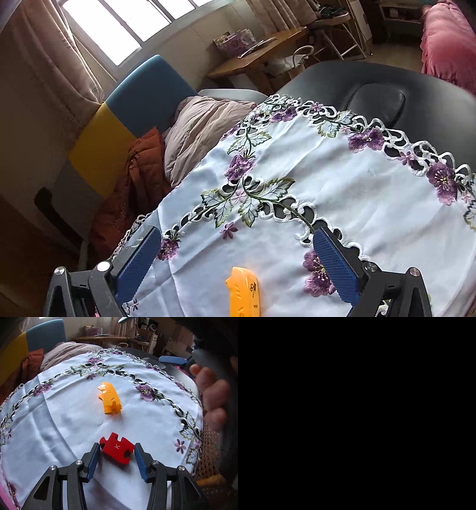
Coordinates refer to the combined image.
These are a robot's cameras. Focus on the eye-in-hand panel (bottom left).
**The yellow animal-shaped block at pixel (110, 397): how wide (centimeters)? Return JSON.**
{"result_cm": 2.8}

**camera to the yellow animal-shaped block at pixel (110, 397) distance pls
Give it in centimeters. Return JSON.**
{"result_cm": 14.8}

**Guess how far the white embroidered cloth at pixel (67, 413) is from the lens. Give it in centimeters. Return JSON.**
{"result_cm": 14.6}

